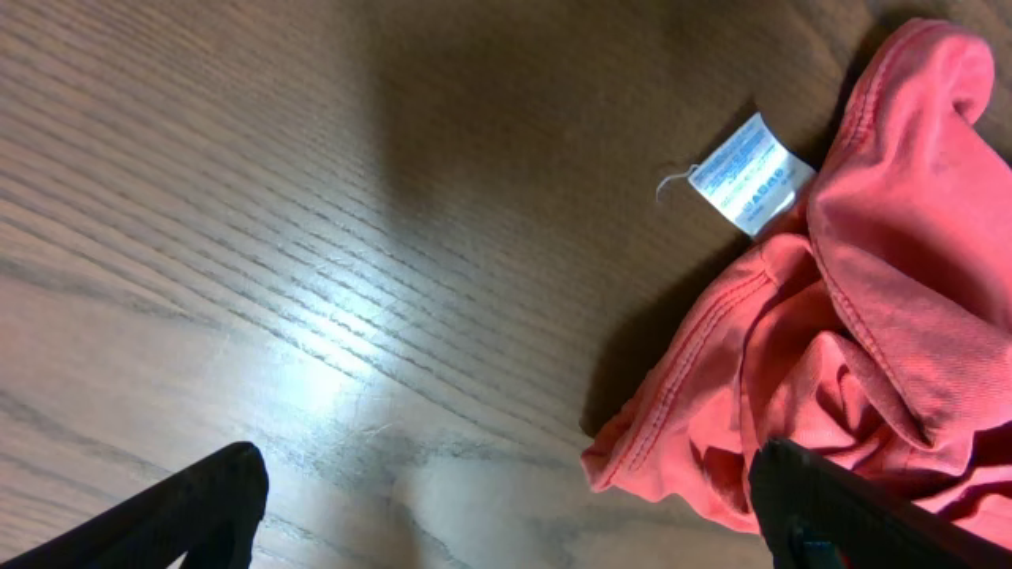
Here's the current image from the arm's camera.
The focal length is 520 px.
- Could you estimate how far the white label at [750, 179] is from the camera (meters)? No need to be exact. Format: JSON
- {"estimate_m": 0.19}
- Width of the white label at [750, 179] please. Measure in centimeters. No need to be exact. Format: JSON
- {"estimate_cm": 3}
